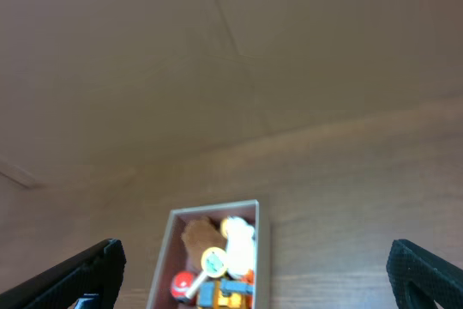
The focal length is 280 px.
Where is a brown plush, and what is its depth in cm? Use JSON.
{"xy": [201, 237], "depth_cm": 53.3}
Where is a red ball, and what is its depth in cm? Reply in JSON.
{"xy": [183, 279], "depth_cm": 51.4}
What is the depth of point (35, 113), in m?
0.71
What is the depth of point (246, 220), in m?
0.57
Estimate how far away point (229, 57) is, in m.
0.58
